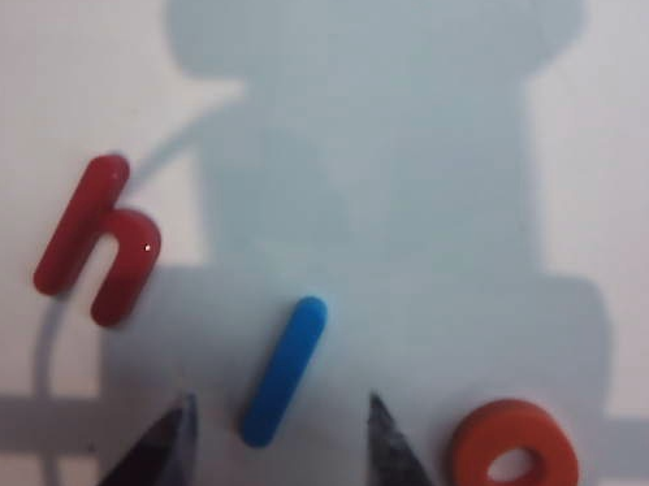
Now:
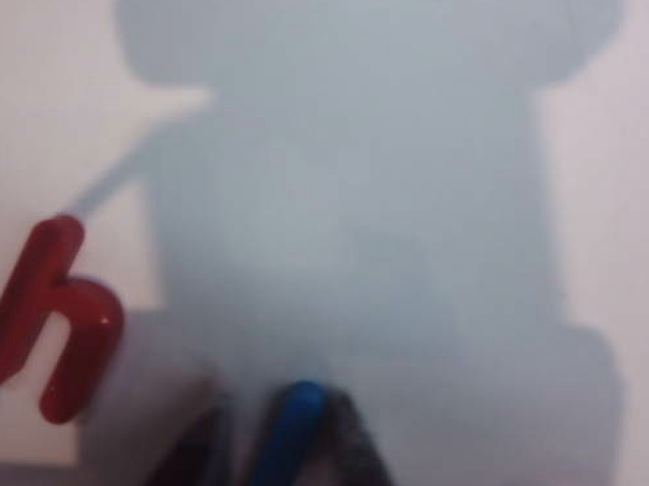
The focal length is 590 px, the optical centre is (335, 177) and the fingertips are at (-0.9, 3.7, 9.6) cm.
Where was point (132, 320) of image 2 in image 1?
[169, 246]
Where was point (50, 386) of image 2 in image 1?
[99, 294]
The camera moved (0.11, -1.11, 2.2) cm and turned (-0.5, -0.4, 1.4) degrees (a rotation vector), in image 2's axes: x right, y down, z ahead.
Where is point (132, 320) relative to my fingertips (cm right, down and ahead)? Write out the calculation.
Match in image 1: (169, 246)
Lens distortion: small
Without the rotation = (169, 246) rotated by (0.5, 0.4, -1.4) degrees = (175, 245)
Shift in y = 245 - 320 = -75 px
Pixels from centre = 245 - 177 = 68 px
Depth = (focal length · move down - pixels from centre · move ahead) / shift = (590 · (-1.11) - 68 · 2.2) / (-75) = (-654.9 - 149.6) / (-75) = -804.5 / (-75) = 10.7 cm
Right of the camera = (x - centre x) · depth / focal length = (132 - 335) · 10.7 / 590 = -3.7 cm
Down from the camera = (y - centre y) · depth / focal length = (320 - 177) · 10.7 / 590 = 2.6 cm
From the fingertips = (right, down, depth) - fingertips = (-3.7, 2.6, 10.7) - (-0.9, 3.7, 9.6) = (-2.8, -1.1, 1.1) cm
Between the fingers? maybe
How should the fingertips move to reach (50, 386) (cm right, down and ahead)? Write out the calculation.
Match in image 1: (99, 294)
Lens distortion: small
Without the rotation = (99, 294) rotated by (0.5, 0.4, -1.4) degrees = (107, 294)
Shift in y = 294 - 386 = -92 px
Pixels from centre = 294 - 177 = 117 px
Depth = (focal length · move down - pixels from centre · move ahead) / shift = (590 · (-1.11) - 117 · 2.2) / (-92) = (-654.9 - 257.4) / (-92) = -912.3 / (-92) = 9.9 cm
Right of the camera = (x - centre x) · depth / focal length = (50 - 335) · 9.9 / 590 = -4.8 cm
Down from the camera = (y - centre y) · depth / focal length = (386 - 177) · 9.9 / 590 = 3.5 cm
From the fingertips = (right, down, depth) - fingertips = (-4.8, 3.5, 9.9) - (-0.9, 3.7, 9.6) = (-3.9, -0.2, 0.3) cm
Between the fingers? maybe
